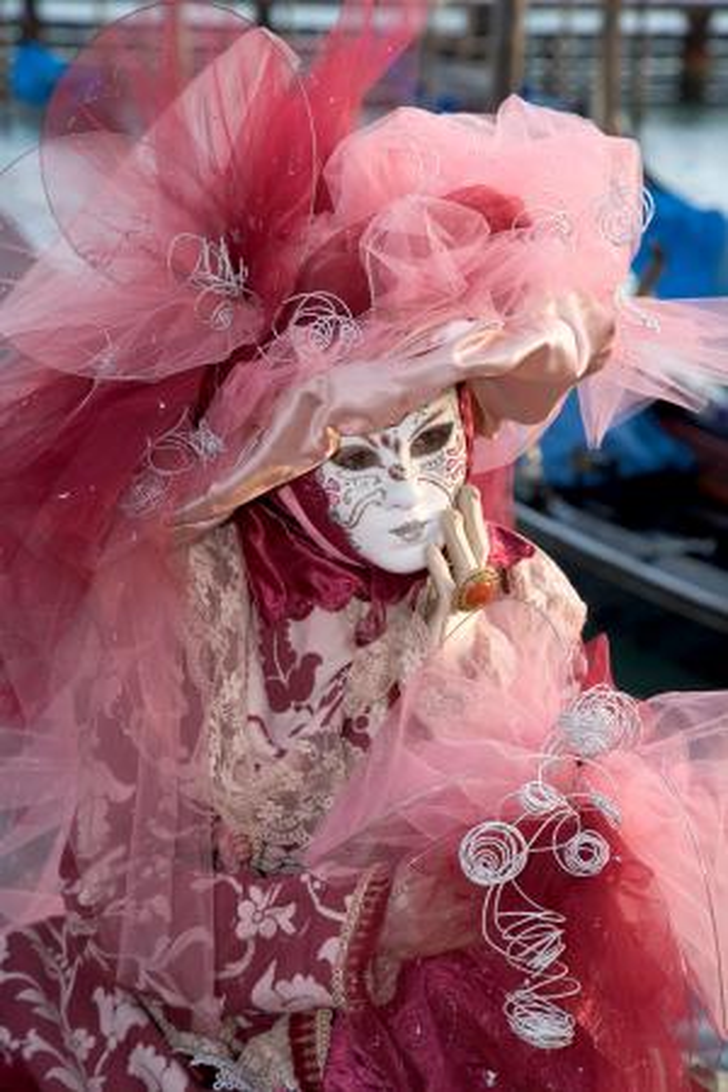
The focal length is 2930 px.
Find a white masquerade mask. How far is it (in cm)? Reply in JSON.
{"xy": [399, 484], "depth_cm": 295.0}
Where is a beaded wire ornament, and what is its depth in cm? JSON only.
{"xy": [566, 845], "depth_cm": 272.0}
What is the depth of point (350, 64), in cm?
290.7
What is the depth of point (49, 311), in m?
2.862
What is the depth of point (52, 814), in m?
2.915
